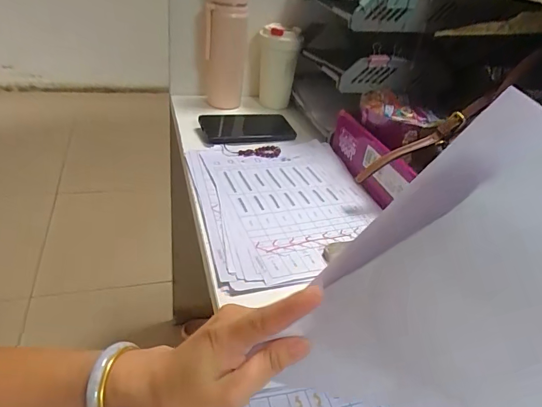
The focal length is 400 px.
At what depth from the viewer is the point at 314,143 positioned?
0.704m

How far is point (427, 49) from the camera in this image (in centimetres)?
62.1

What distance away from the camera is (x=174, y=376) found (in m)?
0.254

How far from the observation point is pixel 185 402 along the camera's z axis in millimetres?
247

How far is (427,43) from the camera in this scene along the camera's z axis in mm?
637

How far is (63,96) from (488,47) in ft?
7.486

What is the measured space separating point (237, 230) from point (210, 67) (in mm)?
648

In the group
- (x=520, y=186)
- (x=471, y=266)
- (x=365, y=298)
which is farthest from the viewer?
(x=365, y=298)

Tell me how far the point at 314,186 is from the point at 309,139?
16.6cm

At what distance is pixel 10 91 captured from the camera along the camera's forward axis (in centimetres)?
220.6

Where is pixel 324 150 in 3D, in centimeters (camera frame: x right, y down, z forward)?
(9.2, -9.2, 69.1)

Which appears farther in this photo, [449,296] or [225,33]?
[225,33]

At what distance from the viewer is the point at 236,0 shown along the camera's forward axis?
69.8cm

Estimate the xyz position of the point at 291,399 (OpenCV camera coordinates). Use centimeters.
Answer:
(1.7, 15.8, 32.2)

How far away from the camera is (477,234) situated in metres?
0.159

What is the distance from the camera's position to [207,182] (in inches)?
22.17

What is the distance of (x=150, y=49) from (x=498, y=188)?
0.997 meters

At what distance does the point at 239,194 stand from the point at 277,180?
0.250 feet

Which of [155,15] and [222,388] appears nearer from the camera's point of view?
[222,388]

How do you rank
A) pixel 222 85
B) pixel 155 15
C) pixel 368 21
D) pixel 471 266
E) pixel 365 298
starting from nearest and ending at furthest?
pixel 471 266 < pixel 365 298 < pixel 368 21 < pixel 155 15 < pixel 222 85

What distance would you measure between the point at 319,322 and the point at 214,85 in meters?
0.942

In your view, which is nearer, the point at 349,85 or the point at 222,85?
the point at 349,85

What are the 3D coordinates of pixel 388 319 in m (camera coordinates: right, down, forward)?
(0.062, 0.061, 0.212)
